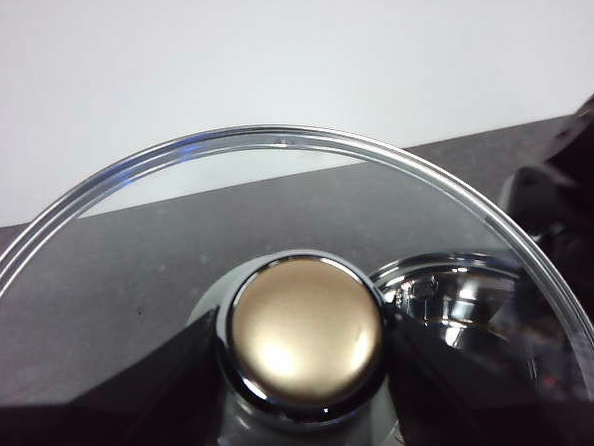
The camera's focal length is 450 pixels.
Does the surface at (x=578, y=95) appear closer to the camera than the surface at (x=68, y=290) in this picture?
=> No.
What's the as-the-crow-flies distance from the surface at (x=270, y=175) to the surface at (x=585, y=290), in cm? Roughly is fine.
=> 69 cm.
What's the camera depth reading for the surface at (x=270, y=175), in cm? Roughly is fine.
=> 89 cm.
I'd like to know the distance between the surface at (x=578, y=95) and the surface at (x=240, y=168). Answer in cm. Roughly is fine.
=> 72 cm.
